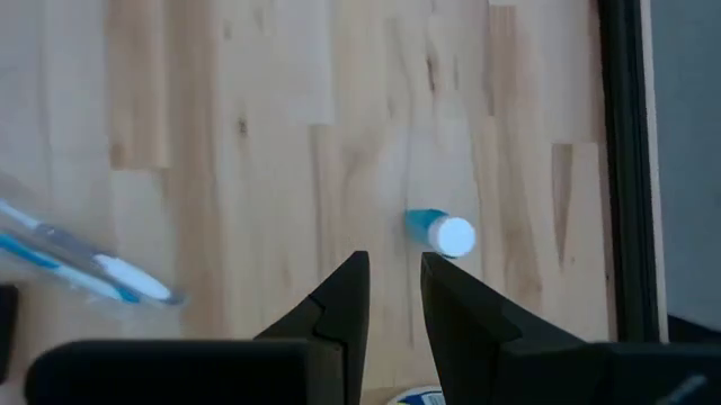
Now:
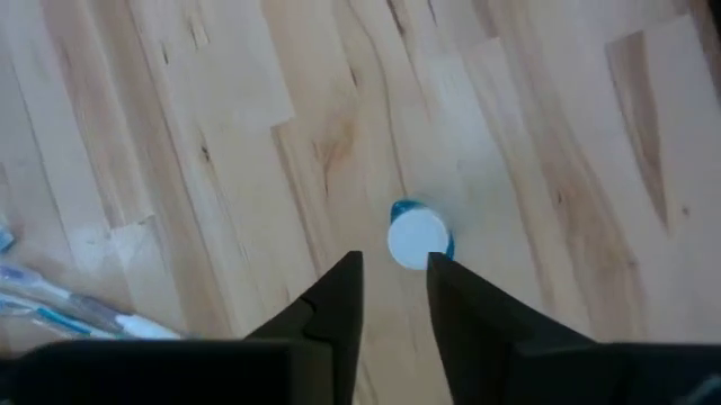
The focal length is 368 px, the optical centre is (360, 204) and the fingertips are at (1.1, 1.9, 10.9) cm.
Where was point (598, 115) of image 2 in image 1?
[540, 187]
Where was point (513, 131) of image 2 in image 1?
[488, 180]
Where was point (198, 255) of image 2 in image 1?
[207, 216]
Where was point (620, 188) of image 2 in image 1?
[542, 236]
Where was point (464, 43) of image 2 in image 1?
[472, 113]
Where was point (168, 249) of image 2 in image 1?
[174, 202]
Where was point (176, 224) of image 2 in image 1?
[191, 182]
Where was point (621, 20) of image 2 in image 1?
[563, 132]
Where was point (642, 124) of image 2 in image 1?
[562, 199]
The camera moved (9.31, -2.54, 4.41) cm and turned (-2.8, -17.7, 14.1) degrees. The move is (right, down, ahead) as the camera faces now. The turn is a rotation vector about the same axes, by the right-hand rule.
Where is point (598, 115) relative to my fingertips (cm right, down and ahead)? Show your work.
Match in image 1: (540, 187)
Lens distortion: small
Without the rotation = (540, 187) rotated by (2.8, 17.7, -14.1) degrees = (698, 92)
Disparity in x = 698 − 598 = 100 px
Pixels from centre = 698 − 360 = 338 px
Depth = (focal length × move right − pixels from centre × move ahead) / disparity = (368 × 9.31 − 338 × 4.41) / 100 = (3426.08 − 1490.58) / 100 = 1935.5 / 100 = 19.4 cm
Right of the camera ≈ 12.7 cm
Down from the camera ≈ -4.7 cm
Offset = (right, down, depth) − fingertips = (12.7, -4.7, 19.4) − (1.1, 1.9, 10.9) = (11.6, -6.6, 8.5) cm
Between the fingers? no
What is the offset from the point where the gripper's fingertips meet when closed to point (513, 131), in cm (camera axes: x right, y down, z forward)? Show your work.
Match in image 1: (488, 180)
Lens distortion: small
Without the rotation = (488, 180) rotated by (2.8, 17.7, -14.1) degrees = (621, 104)
Disparity in x = 621 − 513 = 108 px
Pixels from centre = 621 − 360 = 261 px
Depth = (focal length × move right − pixels from centre × move ahead) / disparity = (368 × 9.31 − 261 × 4.41) / 108 = (3426.08 − 1151.01) / 108 = 2275.07 / 108 = 21.1 cm
Right of the camera = (x − centre x) × depth / focal length = (513 − 360) × 21.1 / 368 = 8.8 cm
Down from the camera = (y − centre y) × depth / focal length = (131 − 204) × 21.1 / 368 = -4.2 cm
Offset = (right, down, depth) − fingertips = (8.8, -4.2, 21.1) − (1.1, 1.9, 10.9) = (7.7, -6.1, 10.2) cm
Between the fingers? no
